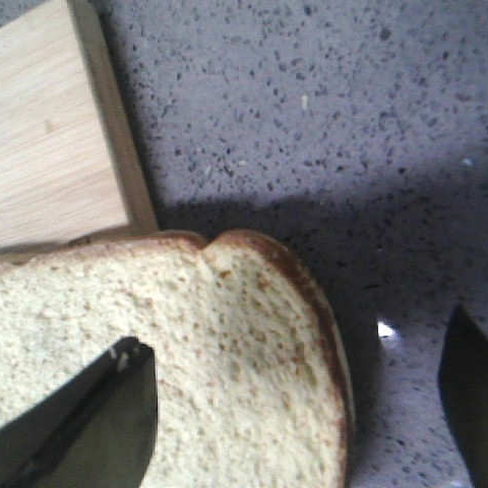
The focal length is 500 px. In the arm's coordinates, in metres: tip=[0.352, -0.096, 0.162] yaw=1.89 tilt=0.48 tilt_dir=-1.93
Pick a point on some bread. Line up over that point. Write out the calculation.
Bread: pixel (234, 317)
Where the gripper would land: (336, 335)
Offset right in the picture ≈ -0.030 m
Offset up in the picture ≈ 0.005 m
Picture right, in the arm's axes = (cos(yaw), sin(yaw)) = (cos(1.89), sin(1.89)) = (-0.314, 0.949)
Picture up, in the arm's axes = (-sin(yaw), cos(yaw)) = (-0.949, -0.314)
Move = offset right × picture right + offset up × picture up = -0.030 × (-0.314, 0.949) + 0.005 × (-0.949, -0.314) = (0.005, -0.030) m
Goal = tip + move = (0.352, -0.096) + (0.005, -0.030) = (0.357, -0.126) m
Length of the move = √(0.005² + (-0.030)²) = 0.030 m
Lined up before the move (within 0.02 m)? 0.030 ≥ 0.02, so no
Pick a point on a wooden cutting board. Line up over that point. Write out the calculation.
Wooden cutting board: pixel (51, 170)
Where the gripper would land: (336, 335)
Offset right in the picture ≈ -0.111 m
Offset up in the picture ≈ 0.053 m
Picture right, in the arm's axes = (cos(yaw), sin(yaw)) = (cos(1.89), sin(1.89)) = (-0.314, 0.949)
Picture up, in the arm's axes = (-sin(yaw), cos(yaw)) = (-0.949, -0.314)
Move = offset right × picture right + offset up × picture up = -0.111 × (-0.314, 0.949) + 0.053 × (-0.949, -0.314) = (-0.015, -0.122) m
Goal = tip + move = (0.352, -0.096) + (-0.015, -0.122) = (0.337, -0.218) m
Length of the move = √((-0.015)² + (-0.122)²) = 0.123 m
Lined up before the move (within 0.02 m)? 0.123 ≥ 0.02, so no
